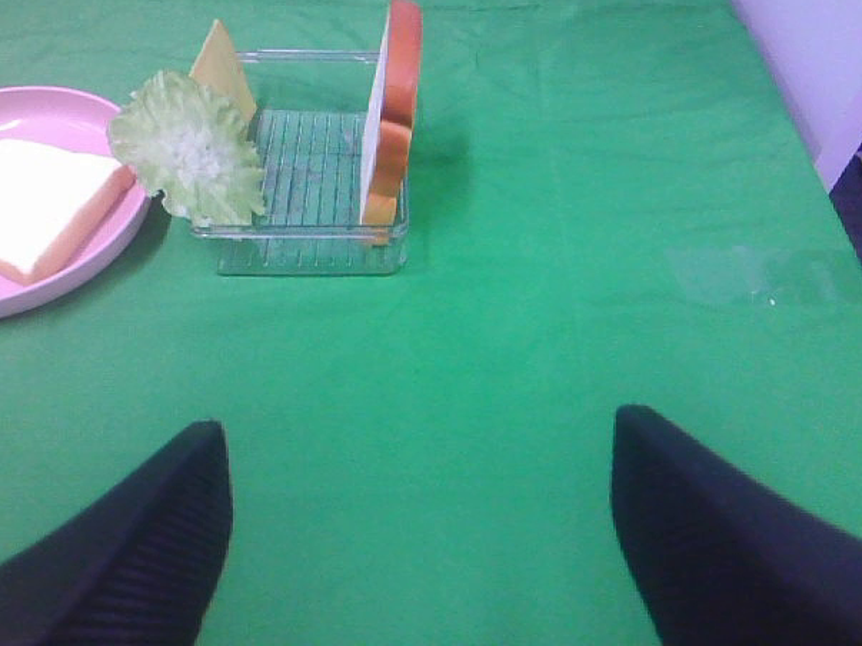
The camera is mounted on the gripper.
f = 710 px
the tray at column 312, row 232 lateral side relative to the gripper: left
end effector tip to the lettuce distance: 38 cm
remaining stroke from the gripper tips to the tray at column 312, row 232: 32 cm
